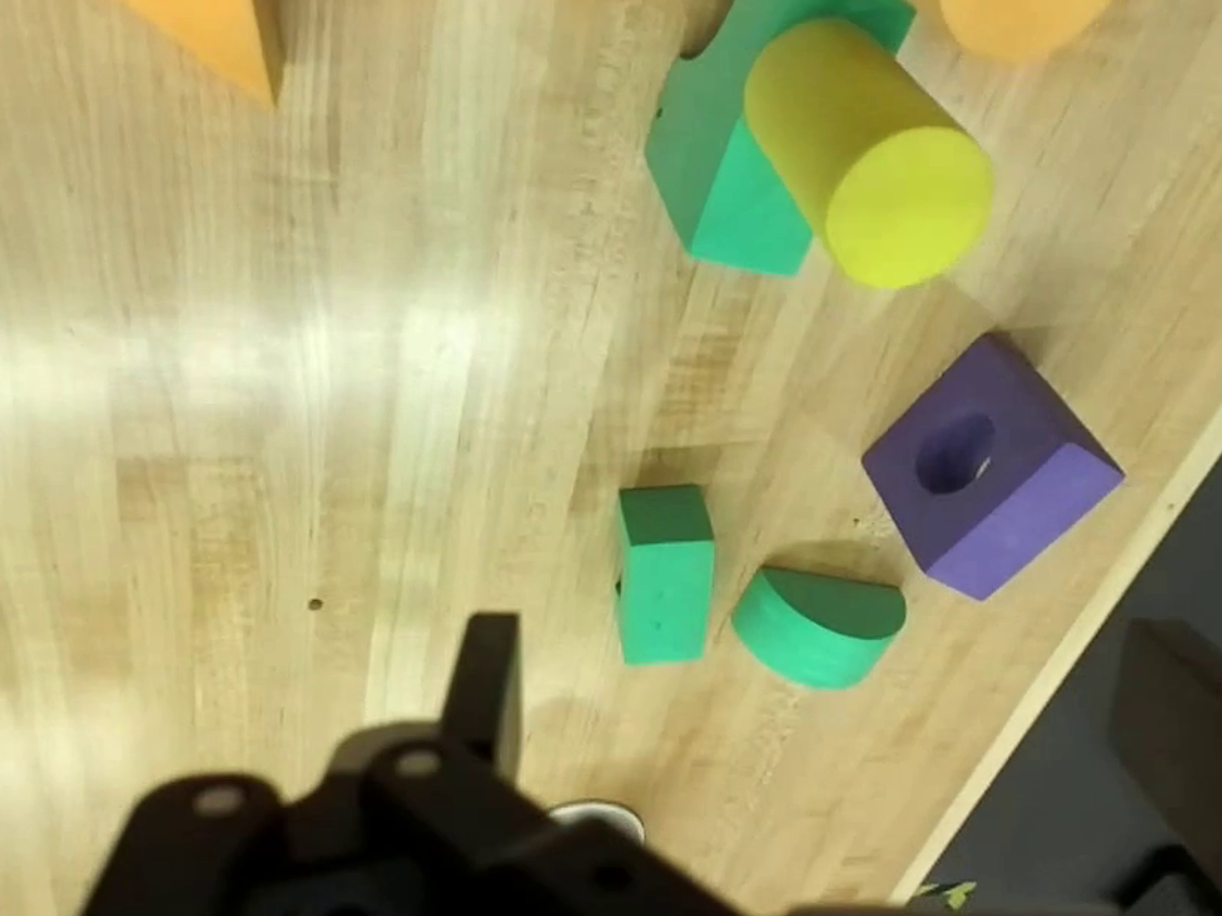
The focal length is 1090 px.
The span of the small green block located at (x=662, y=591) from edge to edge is 3.8 centimetres.
